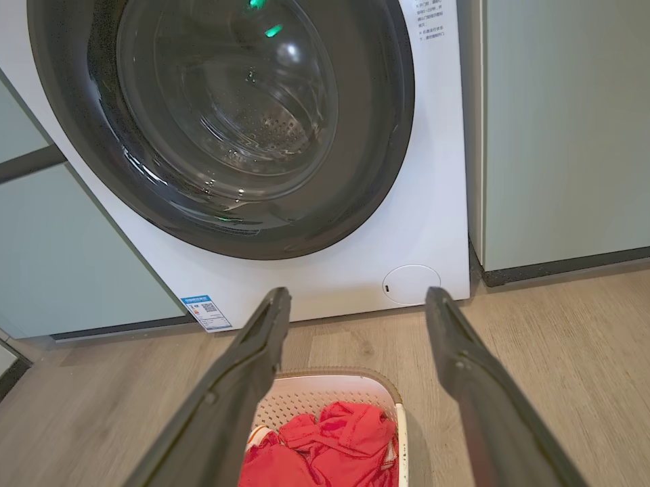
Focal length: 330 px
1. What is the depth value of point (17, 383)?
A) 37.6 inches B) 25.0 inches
A
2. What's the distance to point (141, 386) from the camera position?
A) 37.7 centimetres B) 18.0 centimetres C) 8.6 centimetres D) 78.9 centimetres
D
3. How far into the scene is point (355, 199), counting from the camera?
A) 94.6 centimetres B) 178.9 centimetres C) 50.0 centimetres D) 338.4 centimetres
C
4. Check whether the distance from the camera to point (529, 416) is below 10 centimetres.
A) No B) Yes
B
